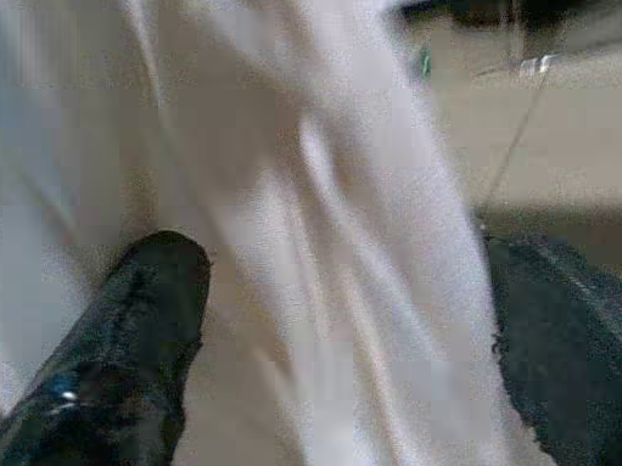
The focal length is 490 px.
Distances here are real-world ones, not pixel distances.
The point at [468, 281] lies at a distance from the point at [314, 299] of about 4 cm.
The camera is separated from the point at [559, 332] by 7 cm.
Of the point at [314, 299] and the point at [468, 281], the one sitting further away is the point at [314, 299].
distance from the point at [597, 337] to the point at [549, 445] is roughly 2 cm
